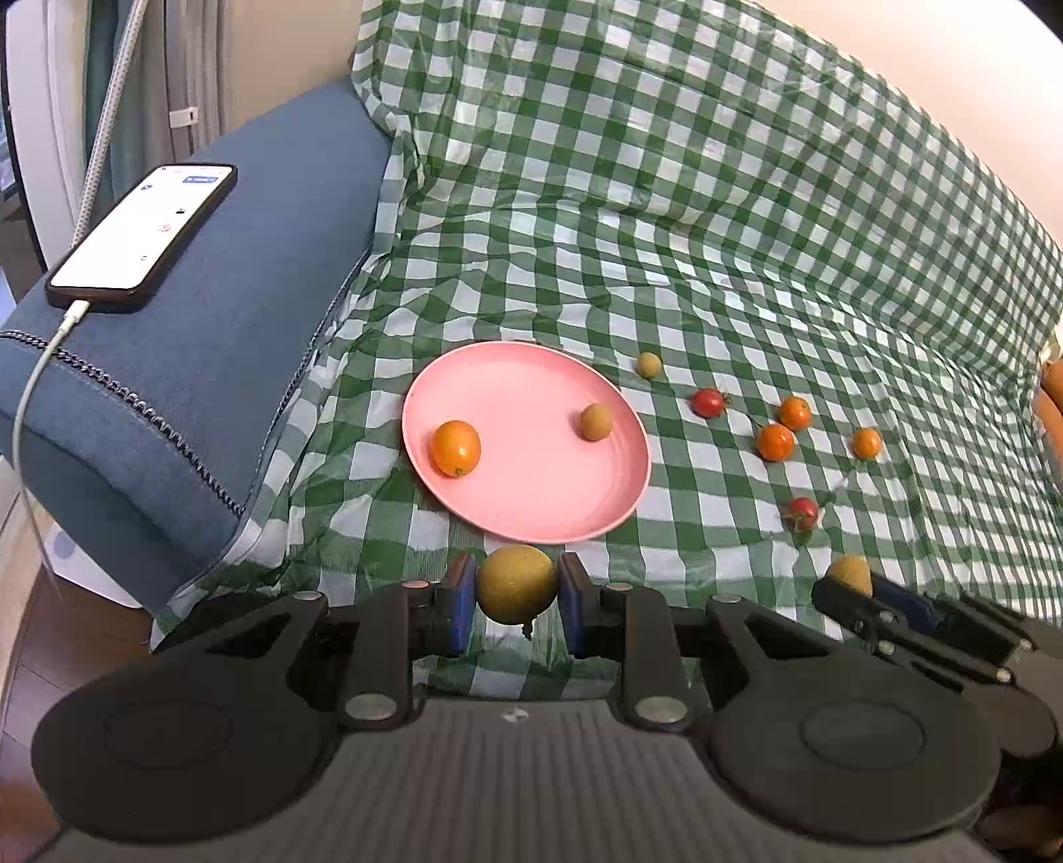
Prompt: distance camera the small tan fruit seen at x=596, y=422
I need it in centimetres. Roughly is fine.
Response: approximately 41 cm

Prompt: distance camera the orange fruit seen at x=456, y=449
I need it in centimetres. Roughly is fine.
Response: approximately 36 cm

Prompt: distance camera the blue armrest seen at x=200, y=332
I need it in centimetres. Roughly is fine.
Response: approximately 23 cm

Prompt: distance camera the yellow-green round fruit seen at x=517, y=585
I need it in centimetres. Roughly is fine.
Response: approximately 13 cm

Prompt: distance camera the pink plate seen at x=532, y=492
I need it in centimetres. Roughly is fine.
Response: approximately 38 cm

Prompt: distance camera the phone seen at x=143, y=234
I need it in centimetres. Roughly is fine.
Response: approximately 21 cm

